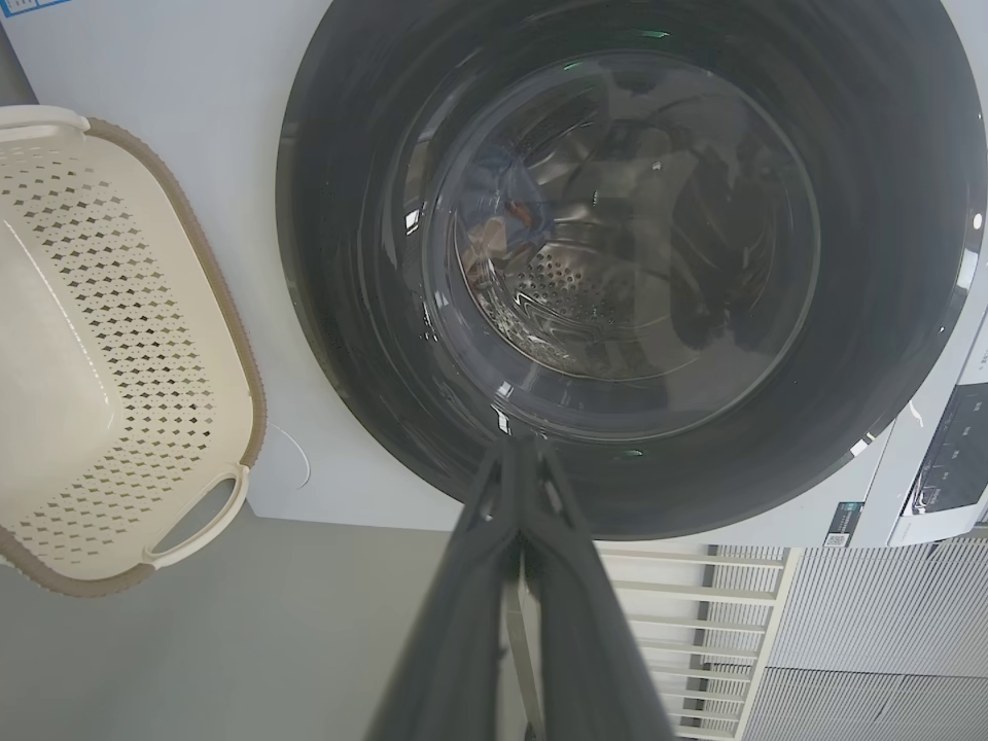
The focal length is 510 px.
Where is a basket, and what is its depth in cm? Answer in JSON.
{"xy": [69, 399], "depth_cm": 42.1}
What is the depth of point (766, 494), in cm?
40.4
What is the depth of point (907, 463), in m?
0.419
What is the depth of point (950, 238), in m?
0.279
